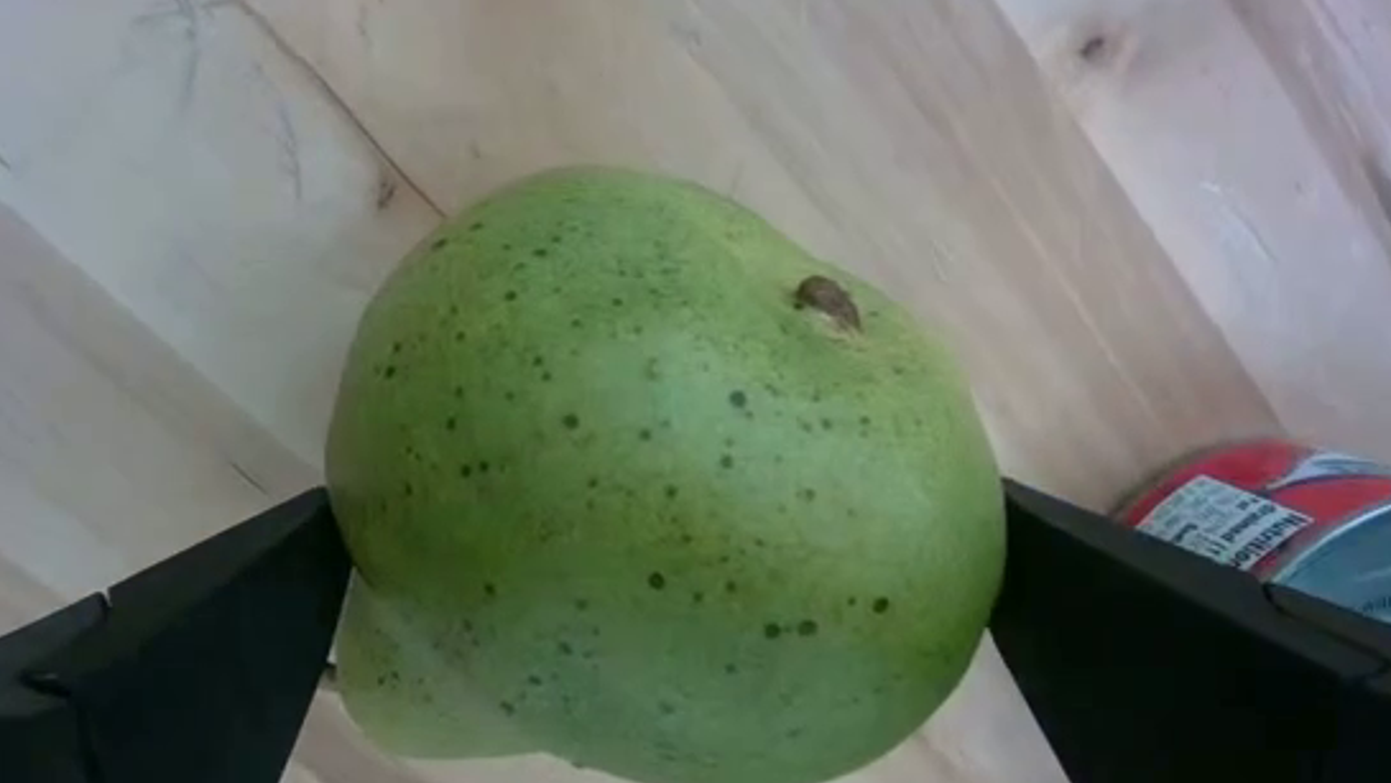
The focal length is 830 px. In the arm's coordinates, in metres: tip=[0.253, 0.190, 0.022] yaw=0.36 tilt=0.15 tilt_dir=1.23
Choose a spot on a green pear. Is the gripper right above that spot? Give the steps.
Green pear: at (667, 480)
Where the gripper would land: (676, 527)
Gap right in the image ~ -0.008 m
Gap up in the image ~ 0.017 m
Image right, in the arm's axes = (cos(yaw), sin(yaw)) = (cos(0.36), sin(0.36)) = (0.936, 0.352)
Image up, in the arm's axes = (-sin(yaw), cos(yaw)) = (-0.352, 0.936)
Move = gap right * image right + gap up * image up = -0.008 * (0.936, 0.352) + 0.017 * (-0.352, 0.936) = (-0.013, 0.013) m
Goal = tip + move = (0.253, 0.190) + (-0.013, 0.013) = (0.240, 0.203) m
Length of the move = sqrt((-0.013)**2 + 0.013**2) = 0.018 m
Lined up (within 0.02 m)? 0.018 < 0.02, so yes
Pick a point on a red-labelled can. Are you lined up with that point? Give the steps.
Red-labelled can: at (1279, 547)
Where the gripper would land: (676, 527)
Gap right in the image ~ 0.102 m
Gap up in the image ~ -0.013 m
Image right, in the arm's axes = (cos(yaw), sin(yaw)) = (cos(0.36), sin(0.36)) = (0.936, 0.352)
Image up, in the arm's axes = (-sin(yaw), cos(yaw)) = (-0.352, 0.936)
Move = gap right * image right + gap up * image up = 0.102 * (0.936, 0.352) + (-0.013) * (-0.352, 0.936) = (0.100, 0.024) m
Goal = tip + move = (0.253, 0.190) + (0.100, 0.024) = (0.353, 0.214) m
Length of the move = sqrt(0.100**2 + 0.024**2) = 0.103 m
Lined up (within 0.02 m)? 0.103 >= 0.02, so no
